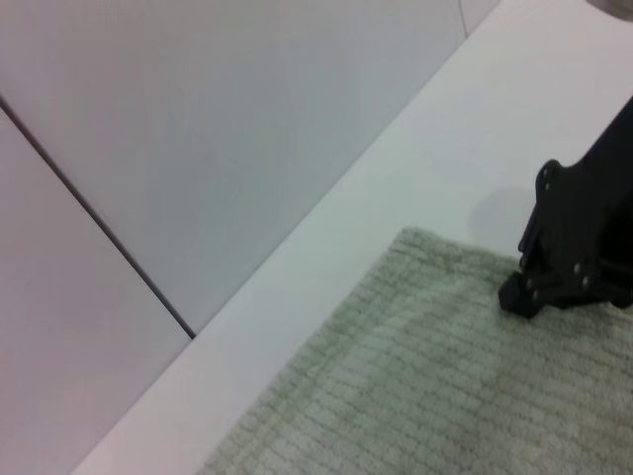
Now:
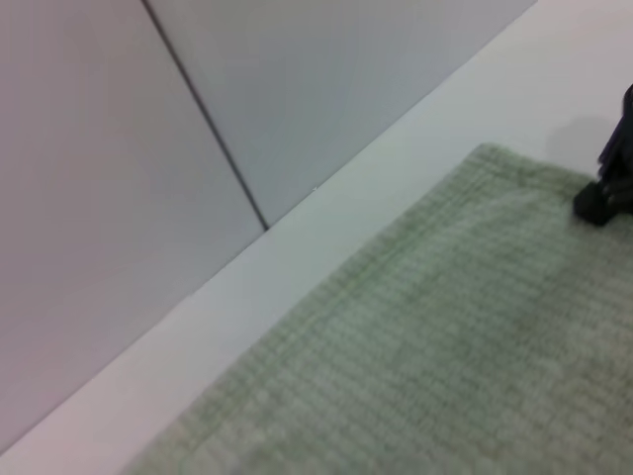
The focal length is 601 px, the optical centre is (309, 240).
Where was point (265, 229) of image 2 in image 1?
[191, 338]
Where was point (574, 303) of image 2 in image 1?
[515, 413]
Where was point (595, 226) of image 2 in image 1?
[527, 318]
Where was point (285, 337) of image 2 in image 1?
out of view
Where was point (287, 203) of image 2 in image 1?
[212, 306]
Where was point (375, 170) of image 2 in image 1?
[302, 259]
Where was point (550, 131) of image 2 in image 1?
[473, 204]
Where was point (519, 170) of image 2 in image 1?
[445, 256]
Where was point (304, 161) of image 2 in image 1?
[224, 260]
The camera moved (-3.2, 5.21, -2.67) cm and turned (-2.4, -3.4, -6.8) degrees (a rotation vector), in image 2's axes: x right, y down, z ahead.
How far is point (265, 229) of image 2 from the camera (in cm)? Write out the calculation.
In image 1: (191, 338)
Lens distortion: small
Corrected for the turn = (191, 338) rotated by (2.4, 3.4, 6.8) degrees = (219, 299)
Parallax in y = 299 - 229 = 70 px
Pixels from centre = 299 - 240 = 59 px
Depth = (focal length * move down - pixels from centre * move ahead) / parallax = (601 * 5.21 - 59 * (-2.67)) / 70 = (3131.21 - (-157.53)) / 70 = 3288.74 / 70 = 47.0 cm
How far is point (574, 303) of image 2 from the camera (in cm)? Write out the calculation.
In image 1: (515, 413)
Lens distortion: small
Corrected for the turn = (515, 413) rotated by (2.4, 3.4, 6.8) degrees = (532, 415)
Parallax in y = 415 - 303 = 112 px
Pixels from centre = 415 - 240 = 175 px
Depth = (focal length * move down - pixels from centre * move ahead) / parallax = (601 * 5.21 - 175 * (-2.67)) / 112 = (3131.21 - (-467.25)) / 112 = 3598.46 / 112 = 32.1 cm
